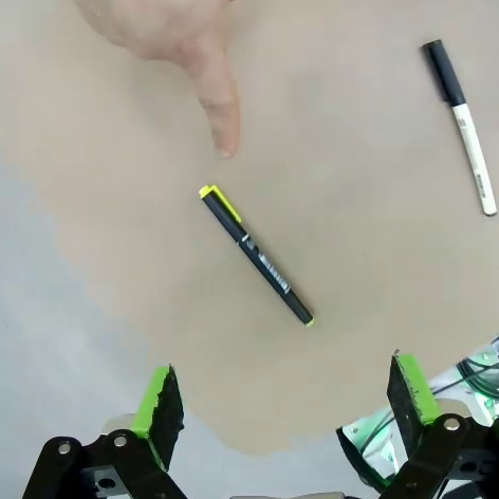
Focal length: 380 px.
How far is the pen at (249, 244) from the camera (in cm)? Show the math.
Real size: about 13.4 cm
Edge pixels: (204, 186), (311, 324)
Apparent size = sqrt((311 - 204)^2 + (324 - 186)^2) = 175 px
Depth = focal length * real size / apparent size = 380 * 13.4 / 175 = 29.1 cm
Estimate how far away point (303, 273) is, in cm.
29.6
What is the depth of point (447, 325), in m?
0.299
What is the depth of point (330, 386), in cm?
32.3
